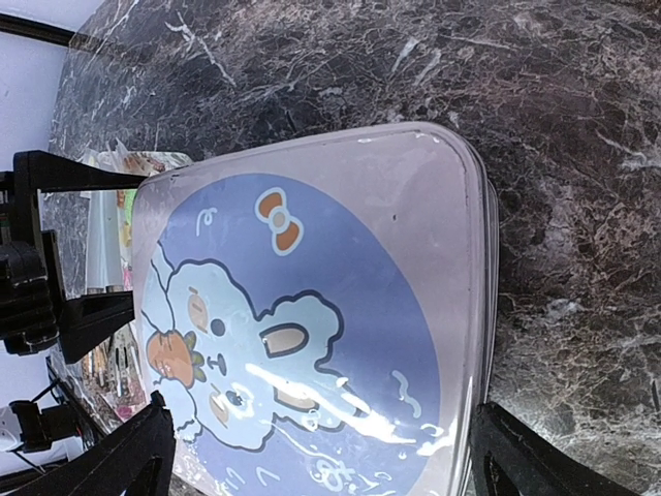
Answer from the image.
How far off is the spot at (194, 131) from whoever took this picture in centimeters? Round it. About 26 cm
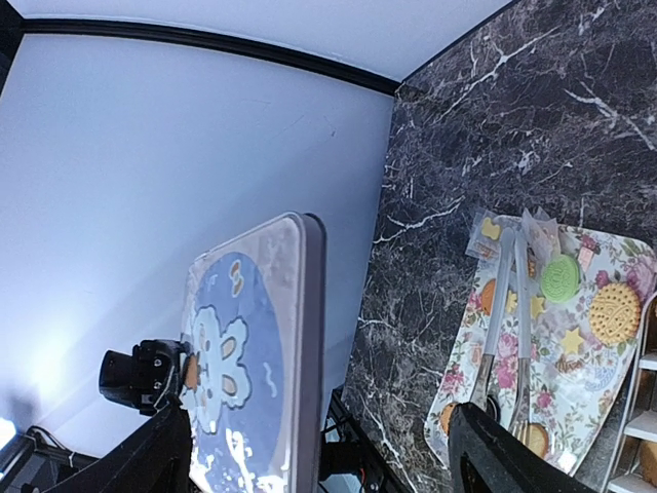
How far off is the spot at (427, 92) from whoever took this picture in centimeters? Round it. About 58 cm
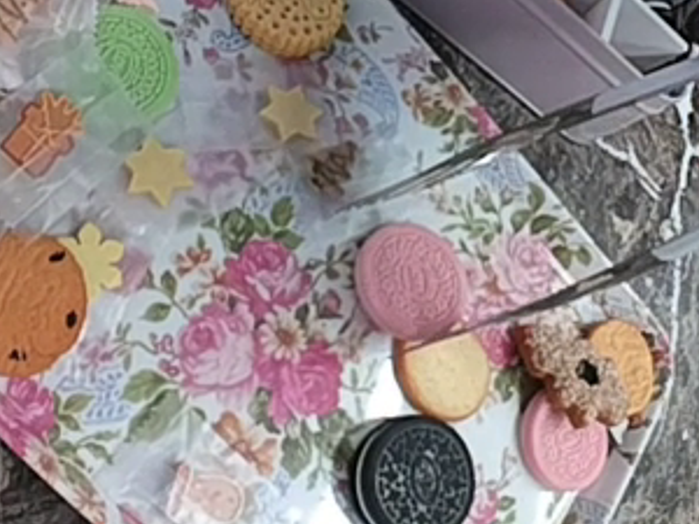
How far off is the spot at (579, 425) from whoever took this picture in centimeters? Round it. About 30 cm
